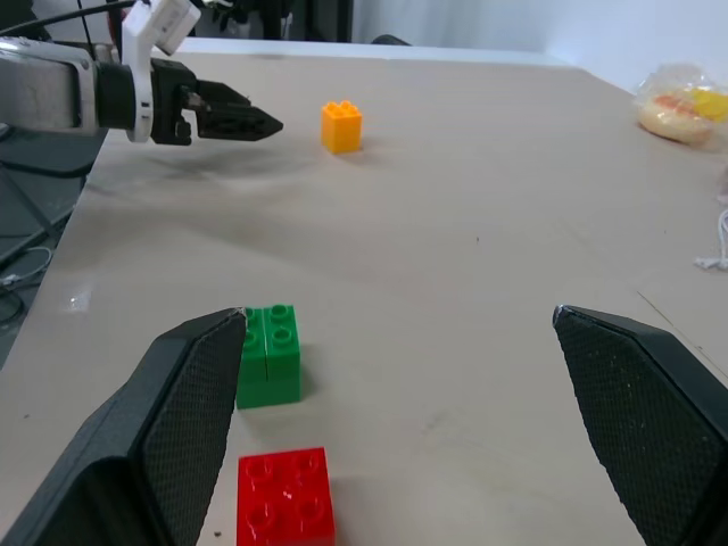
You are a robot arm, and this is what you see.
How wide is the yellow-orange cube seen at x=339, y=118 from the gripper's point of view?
Side to side, the width of the yellow-orange cube seen at x=339, y=118 is about 1.5 in.
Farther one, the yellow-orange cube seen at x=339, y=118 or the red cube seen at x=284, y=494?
Comparing how far the yellow-orange cube seen at x=339, y=118 and the red cube seen at x=284, y=494 are from the camera, the farther is the yellow-orange cube.
